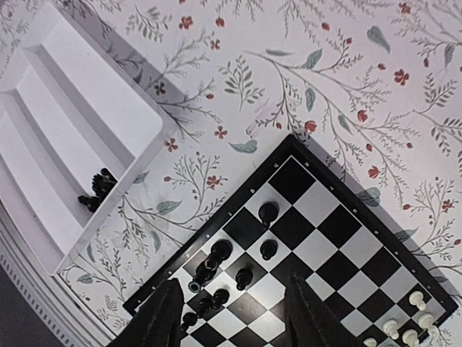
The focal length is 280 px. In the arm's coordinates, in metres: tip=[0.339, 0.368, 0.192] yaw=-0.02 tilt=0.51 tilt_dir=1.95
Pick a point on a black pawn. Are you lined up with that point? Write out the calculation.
Black pawn: pixel (268, 212)
Spot straight below the gripper: (268, 208)
Offset right in the picture ≈ 0.000 m
Offset up in the picture ≈ -0.003 m
Picture right, in the arm's axes = (cos(yaw), sin(yaw)) = (cos(-0.02), sin(-0.02)) = (1.000, -0.020)
Picture up, in the arm's axes = (-sin(yaw), cos(yaw)) = (0.020, 1.000)
Move = offset right × picture right + offset up × picture up = 0.000 × (1.000, -0.020) + (-0.003) × (0.020, 1.000) = (0.000, -0.003) m
Goal = tip + move = (0.339, 0.368) + (0.000, -0.003) = (0.339, 0.365) m
Length of the move = √(0.000² + (-0.003)²) = 0.003 m
Lined up (within 0.02 m)? 0.003 < 0.02, so yes
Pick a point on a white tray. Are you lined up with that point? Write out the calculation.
White tray: pixel (68, 116)
Spot straight below the gripper: (268, 208)
Offset right in the picture ≈ -0.235 m
Offset up in the picture ≈ 0.102 m
Picture right, in the arm's axes = (cos(yaw), sin(yaw)) = (cos(-0.02), sin(-0.02)) = (1.000, -0.020)
Picture up, in the arm's axes = (-sin(yaw), cos(yaw)) = (0.020, 1.000)
Move = offset right × picture right + offset up × picture up = -0.235 × (1.000, -0.020) + 0.102 × (0.020, 1.000) = (-0.233, 0.107) m
Goal = tip + move = (0.339, 0.368) + (-0.233, 0.107) = (0.106, 0.475) m
Length of the move = √((-0.233)² + 0.107²) = 0.256 m
Lined up (within 0.02 m)? 0.256 ≥ 0.02, so no
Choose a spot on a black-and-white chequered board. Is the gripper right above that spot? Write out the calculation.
Black-and-white chequered board: pixel (334, 243)
Spot straight below the gripper: (268, 208)
Offset right in the picture ≈ 0.062 m
Offset up in the picture ≈ -0.035 m
Picture right, in the arm's axes = (cos(yaw), sin(yaw)) = (cos(-0.02), sin(-0.02)) = (1.000, -0.020)
Picture up, in the arm's axes = (-sin(yaw), cos(yaw)) = (0.020, 1.000)
Move = offset right × picture right + offset up × picture up = 0.062 × (1.000, -0.020) + (-0.035) × (0.020, 1.000) = (0.061, -0.036) m
Goal = tip + move = (0.339, 0.368) + (0.061, -0.036) = (0.400, 0.332) m
Length of the move = √(0.061² + (-0.036)²) = 0.071 m
Lined up (within 0.02 m)? 0.071 ≥ 0.02, so no
